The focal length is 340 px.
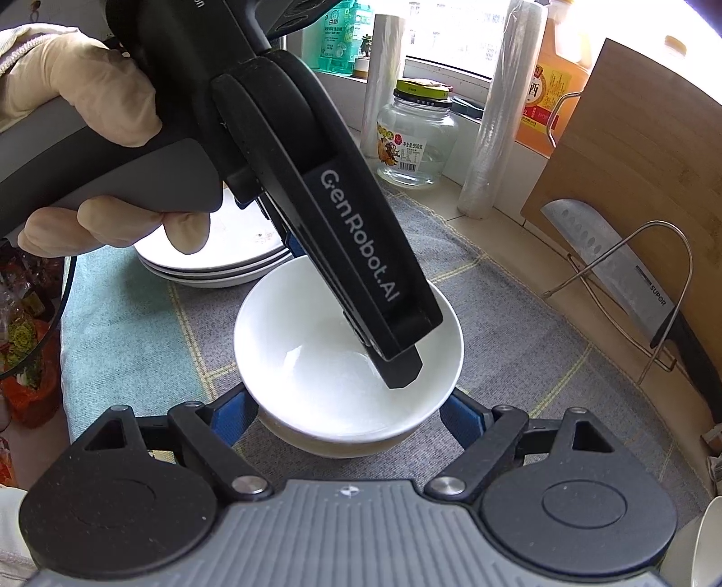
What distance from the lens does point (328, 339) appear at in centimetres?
17.3

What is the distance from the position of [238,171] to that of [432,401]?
0.109 metres

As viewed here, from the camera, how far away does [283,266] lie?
0.162 meters

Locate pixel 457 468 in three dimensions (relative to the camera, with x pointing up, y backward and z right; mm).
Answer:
(-33, -63, 23)

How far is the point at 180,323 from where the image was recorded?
0.808ft

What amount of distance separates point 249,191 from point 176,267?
0.520 feet

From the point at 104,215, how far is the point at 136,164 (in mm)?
20

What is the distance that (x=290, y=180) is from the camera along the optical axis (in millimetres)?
65

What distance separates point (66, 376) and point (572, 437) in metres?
0.315

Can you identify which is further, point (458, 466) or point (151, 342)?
point (151, 342)

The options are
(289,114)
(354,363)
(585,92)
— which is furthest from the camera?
(585,92)

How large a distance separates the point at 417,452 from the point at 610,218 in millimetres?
278

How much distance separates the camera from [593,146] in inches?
9.43

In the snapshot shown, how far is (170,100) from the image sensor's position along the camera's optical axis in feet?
0.251

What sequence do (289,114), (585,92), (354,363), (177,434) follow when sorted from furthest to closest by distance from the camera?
(585,92) → (354,363) → (177,434) → (289,114)

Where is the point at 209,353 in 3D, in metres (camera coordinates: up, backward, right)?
(-0.032, -0.232, -0.105)

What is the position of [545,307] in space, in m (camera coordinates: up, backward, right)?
(0.003, -0.298, 0.196)

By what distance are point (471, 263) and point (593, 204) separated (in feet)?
0.485

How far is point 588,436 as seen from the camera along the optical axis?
0.228ft

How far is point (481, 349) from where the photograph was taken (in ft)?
0.853

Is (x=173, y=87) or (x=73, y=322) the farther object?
(x=73, y=322)

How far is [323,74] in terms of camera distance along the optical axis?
0.621m

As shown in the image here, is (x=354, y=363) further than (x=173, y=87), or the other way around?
(x=354, y=363)
